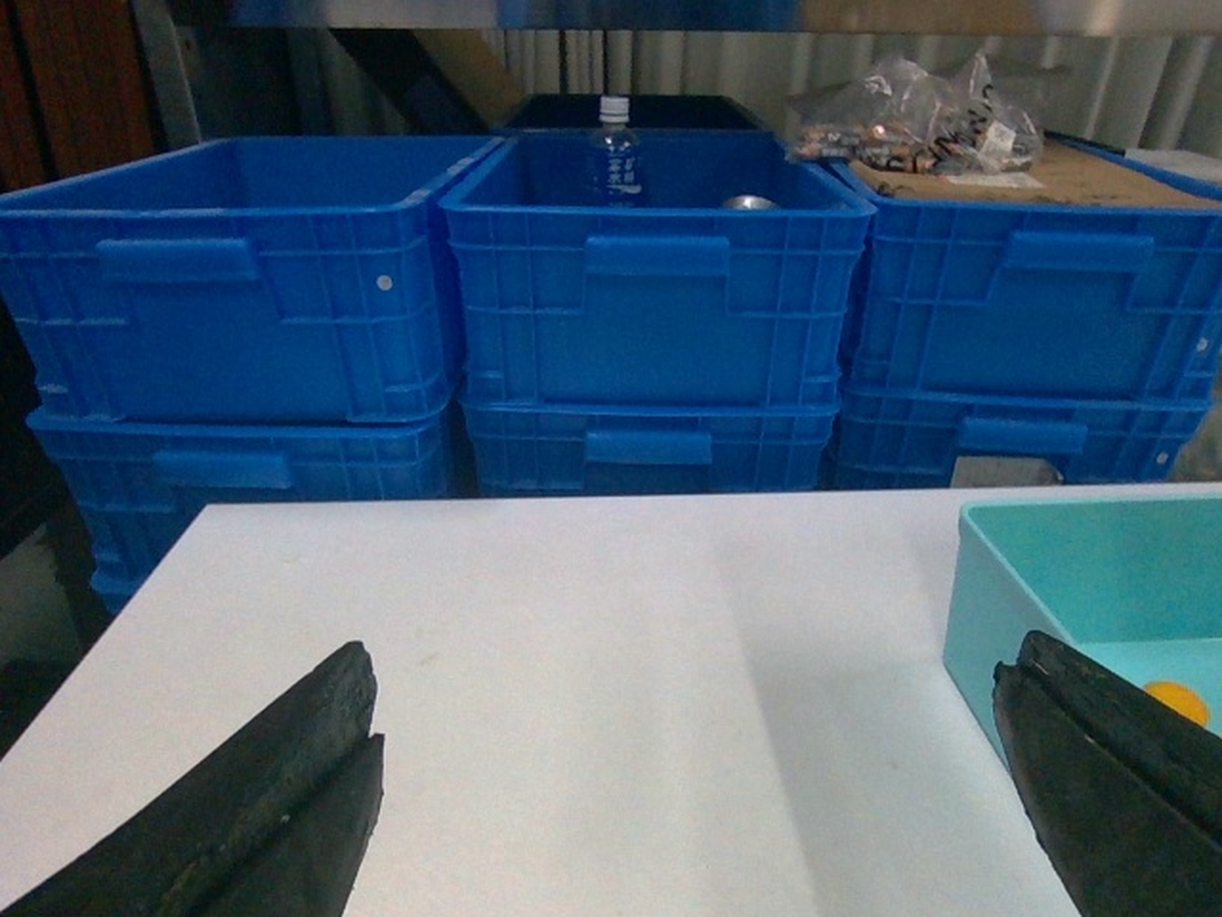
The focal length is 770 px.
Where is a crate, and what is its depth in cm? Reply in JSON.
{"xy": [680, 300], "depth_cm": 58.0}
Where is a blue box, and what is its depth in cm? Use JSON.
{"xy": [554, 449], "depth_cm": 64.6}
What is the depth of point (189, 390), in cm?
57.3
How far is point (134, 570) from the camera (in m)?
0.658
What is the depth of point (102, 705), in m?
0.418
